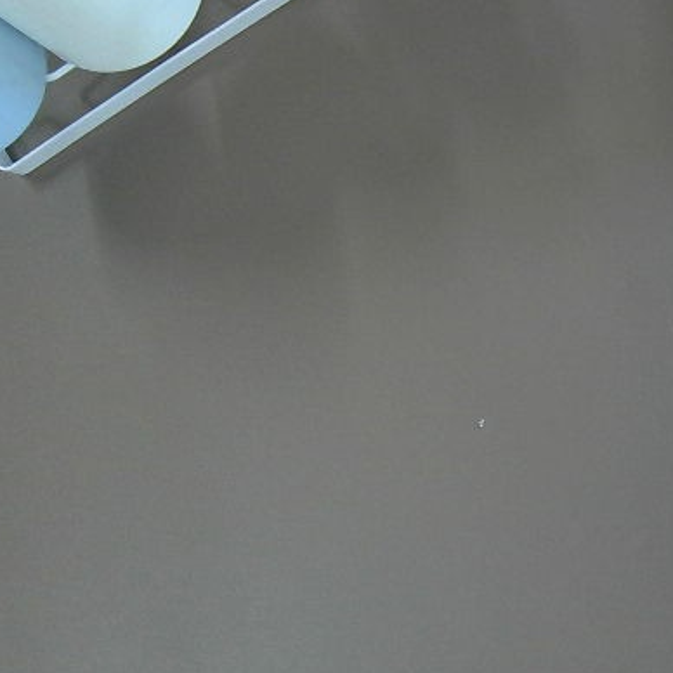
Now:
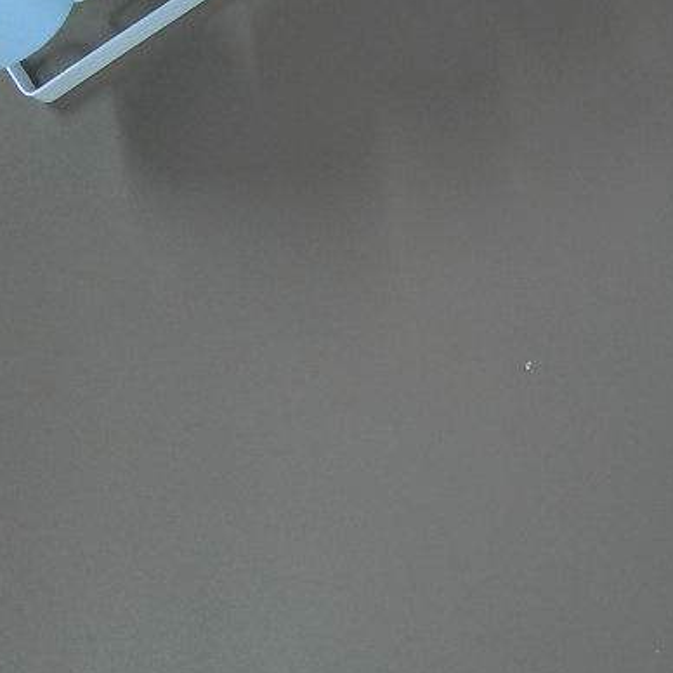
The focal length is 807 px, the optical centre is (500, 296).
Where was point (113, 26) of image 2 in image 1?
[85, 102]
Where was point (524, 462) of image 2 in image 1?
[477, 513]
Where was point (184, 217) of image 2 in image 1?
[155, 283]
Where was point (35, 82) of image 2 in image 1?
[13, 158]
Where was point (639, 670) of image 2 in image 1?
out of view
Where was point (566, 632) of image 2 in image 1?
[516, 672]
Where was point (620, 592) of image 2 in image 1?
[567, 634]
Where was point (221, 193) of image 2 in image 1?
[189, 260]
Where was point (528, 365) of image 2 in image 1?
[481, 422]
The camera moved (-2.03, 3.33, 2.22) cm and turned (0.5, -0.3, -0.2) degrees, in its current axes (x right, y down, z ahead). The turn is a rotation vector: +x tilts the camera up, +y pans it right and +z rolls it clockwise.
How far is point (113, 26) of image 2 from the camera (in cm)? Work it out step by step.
Same point in image 1: (85, 102)
Lens distortion: small
Corrected for the turn = (85, 102) rotated by (-0.5, 0.3, 0.2) degrees = (92, 109)
Disparity in y = 109 − 26 = 83 px
Pixels from centre = 109 − 296 = -187 px
Depth = (focal length × move down − pixels from centre × move ahead) ÷ disparity = (807 × 3.33 − (-187) × 2.22) ÷ 83 = (2687.31 − (-415.14)) ÷ 83 = 3102.45 ÷ 83 = 37.4 cm
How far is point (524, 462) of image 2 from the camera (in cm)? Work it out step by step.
Same point in image 1: (477, 513)
Lens distortion: small
Corrected for the turn = (477, 513) rotated by (-0.5, 0.3, 0.2) degrees = (480, 520)
Disparity in y = 520 − 462 = 58 px
Pixels from centre = 520 − 296 = 224 px
Depth = (focal length × move down − pixels from centre × move ahead) ÷ disparity = (807 × 3.33 − 224 × 2.22) ÷ 58 = (2687.31 − 497.28) ÷ 58 = 2190.03 ÷ 58 = 37.8 cm
